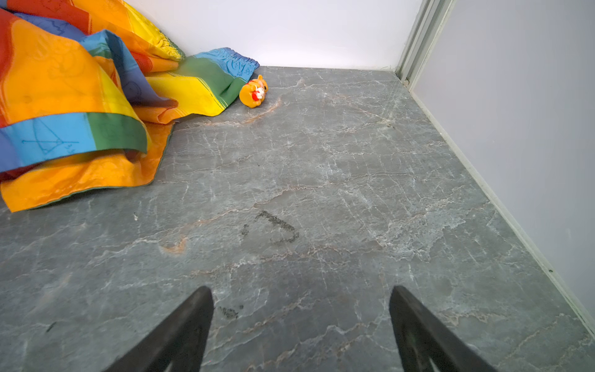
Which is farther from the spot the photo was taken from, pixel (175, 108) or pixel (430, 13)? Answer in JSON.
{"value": "pixel (430, 13)"}
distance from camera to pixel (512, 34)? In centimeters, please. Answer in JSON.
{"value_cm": 25.2}
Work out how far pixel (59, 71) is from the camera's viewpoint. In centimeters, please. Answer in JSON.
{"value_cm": 13.7}
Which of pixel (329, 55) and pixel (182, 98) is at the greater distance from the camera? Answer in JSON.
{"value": "pixel (329, 55)"}
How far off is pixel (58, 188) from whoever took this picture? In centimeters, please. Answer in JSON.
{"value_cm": 15.9}
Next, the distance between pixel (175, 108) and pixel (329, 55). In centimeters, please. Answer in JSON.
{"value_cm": 26.3}
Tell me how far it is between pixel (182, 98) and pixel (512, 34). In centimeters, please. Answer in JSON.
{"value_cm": 41.6}
